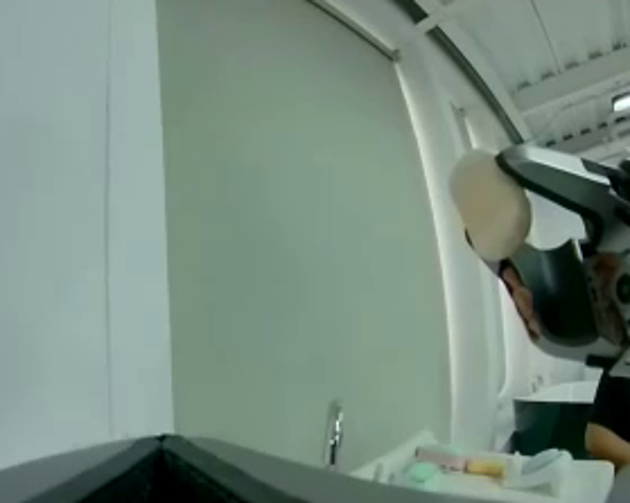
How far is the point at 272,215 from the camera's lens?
90.0 cm

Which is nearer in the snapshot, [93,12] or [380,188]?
[93,12]

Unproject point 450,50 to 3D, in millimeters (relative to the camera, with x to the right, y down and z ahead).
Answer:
(1006, -1332, 2317)

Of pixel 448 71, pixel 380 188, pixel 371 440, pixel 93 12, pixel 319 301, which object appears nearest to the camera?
pixel 93 12

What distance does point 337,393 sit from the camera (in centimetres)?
98.9

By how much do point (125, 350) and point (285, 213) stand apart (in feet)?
2.06

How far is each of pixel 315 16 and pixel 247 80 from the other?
27.39 inches

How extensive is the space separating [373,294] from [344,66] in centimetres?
93.7

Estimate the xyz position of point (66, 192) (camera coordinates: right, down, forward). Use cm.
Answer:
(-31.5, -8.5, 36.1)

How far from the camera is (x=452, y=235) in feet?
5.68

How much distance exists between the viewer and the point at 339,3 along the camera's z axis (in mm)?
1475

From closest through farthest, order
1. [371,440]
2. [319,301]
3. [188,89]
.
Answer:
[188,89]
[319,301]
[371,440]

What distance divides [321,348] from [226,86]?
0.77m

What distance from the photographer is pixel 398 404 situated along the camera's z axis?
1.26 meters

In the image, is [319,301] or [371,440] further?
[371,440]

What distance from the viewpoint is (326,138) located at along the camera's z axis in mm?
1177

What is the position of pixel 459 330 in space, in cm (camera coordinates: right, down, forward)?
(68.9, 35.3, 167.6)

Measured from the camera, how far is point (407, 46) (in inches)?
73.86

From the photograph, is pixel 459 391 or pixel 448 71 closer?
pixel 459 391

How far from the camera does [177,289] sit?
2.143 ft

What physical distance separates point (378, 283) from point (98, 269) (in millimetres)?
1002

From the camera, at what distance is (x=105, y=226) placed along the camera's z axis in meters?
0.40

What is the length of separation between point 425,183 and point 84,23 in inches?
63.89
